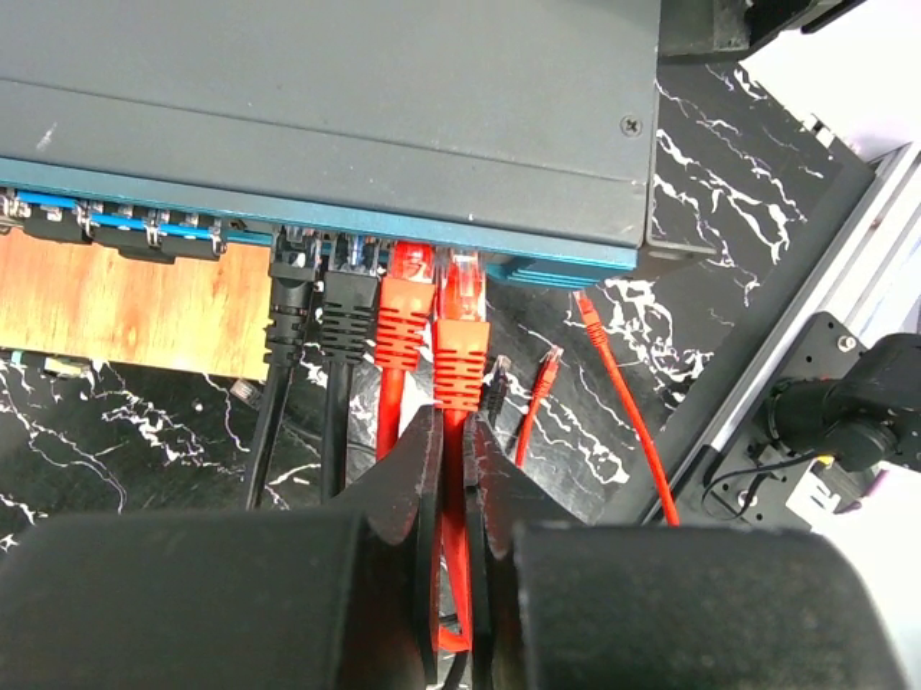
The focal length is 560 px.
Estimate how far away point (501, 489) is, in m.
0.092
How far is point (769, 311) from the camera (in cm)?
50.7
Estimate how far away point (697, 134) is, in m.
0.505
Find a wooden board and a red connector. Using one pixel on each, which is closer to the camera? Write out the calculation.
Wooden board: pixel (190, 315), depth ≈ 39.1 cm
Red connector: pixel (407, 291), depth ≈ 13.9 cm
Depths: 13.9 < 39.1
Closer to the camera: red connector
